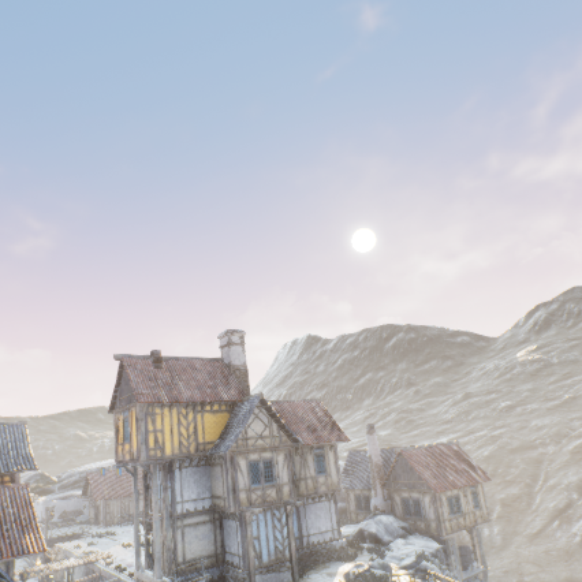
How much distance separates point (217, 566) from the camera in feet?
71.3

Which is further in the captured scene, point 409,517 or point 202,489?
point 409,517

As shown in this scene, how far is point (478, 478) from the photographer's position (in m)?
34.0

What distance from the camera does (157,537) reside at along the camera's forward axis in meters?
20.4

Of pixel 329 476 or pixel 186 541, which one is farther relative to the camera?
pixel 329 476

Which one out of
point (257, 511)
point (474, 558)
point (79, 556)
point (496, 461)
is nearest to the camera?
point (257, 511)

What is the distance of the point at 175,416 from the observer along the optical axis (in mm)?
22669

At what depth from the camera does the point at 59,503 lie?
153 ft

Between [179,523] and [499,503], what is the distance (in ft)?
158

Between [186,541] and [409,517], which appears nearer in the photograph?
[186,541]

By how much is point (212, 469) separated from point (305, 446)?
236 inches

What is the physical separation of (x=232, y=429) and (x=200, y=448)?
2106 mm

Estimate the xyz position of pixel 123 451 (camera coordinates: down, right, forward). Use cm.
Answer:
(907, -936, 2243)

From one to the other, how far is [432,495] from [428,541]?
331 cm

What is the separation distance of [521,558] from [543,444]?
83.5 feet

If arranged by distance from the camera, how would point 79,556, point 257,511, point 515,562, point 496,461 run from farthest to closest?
point 496,461, point 515,562, point 79,556, point 257,511

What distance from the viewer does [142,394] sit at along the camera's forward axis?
21867 mm

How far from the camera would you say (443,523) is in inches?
1177

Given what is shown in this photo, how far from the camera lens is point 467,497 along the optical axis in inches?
1286

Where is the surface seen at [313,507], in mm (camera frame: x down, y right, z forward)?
(13656, 1338, 25927)

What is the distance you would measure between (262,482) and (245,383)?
6986mm

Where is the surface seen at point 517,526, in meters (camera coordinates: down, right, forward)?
(27.46, 25.59, 50.14)

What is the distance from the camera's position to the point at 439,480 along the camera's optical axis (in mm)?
31314
